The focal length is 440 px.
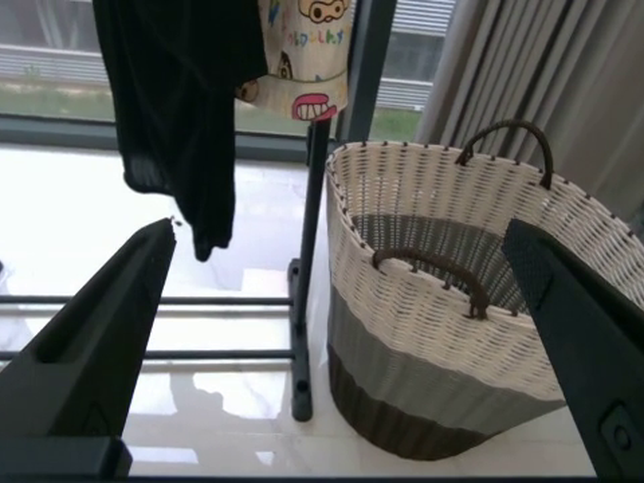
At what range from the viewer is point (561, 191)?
2.384ft

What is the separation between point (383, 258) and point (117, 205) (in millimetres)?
1042

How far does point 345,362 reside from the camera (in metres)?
0.771

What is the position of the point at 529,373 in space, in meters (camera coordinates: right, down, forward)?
(0.267, 0.170, 0.568)

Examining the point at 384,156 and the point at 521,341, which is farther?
the point at 384,156

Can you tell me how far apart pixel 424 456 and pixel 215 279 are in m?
0.642

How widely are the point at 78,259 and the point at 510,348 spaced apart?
3.480ft

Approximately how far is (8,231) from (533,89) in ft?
4.939

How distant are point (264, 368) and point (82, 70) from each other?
1157 millimetres

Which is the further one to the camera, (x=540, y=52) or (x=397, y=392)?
(x=540, y=52)

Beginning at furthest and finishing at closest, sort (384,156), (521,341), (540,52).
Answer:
(540,52) > (384,156) > (521,341)

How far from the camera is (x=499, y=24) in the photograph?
1079 millimetres

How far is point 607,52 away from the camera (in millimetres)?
1107

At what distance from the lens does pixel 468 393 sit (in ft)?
2.093

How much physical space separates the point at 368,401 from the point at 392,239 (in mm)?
321

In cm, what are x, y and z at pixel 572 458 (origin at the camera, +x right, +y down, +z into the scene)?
(50.0, 43.3, 88.0)

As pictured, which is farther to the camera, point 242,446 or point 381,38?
point 381,38

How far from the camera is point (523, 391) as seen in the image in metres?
0.604

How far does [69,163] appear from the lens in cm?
144.4

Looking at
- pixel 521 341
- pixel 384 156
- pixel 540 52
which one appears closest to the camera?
pixel 521 341

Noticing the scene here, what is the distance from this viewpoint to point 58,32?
4.303 ft

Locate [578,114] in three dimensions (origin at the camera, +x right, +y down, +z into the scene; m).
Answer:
(0.710, -0.351, 1.221)

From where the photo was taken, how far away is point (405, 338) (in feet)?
2.007
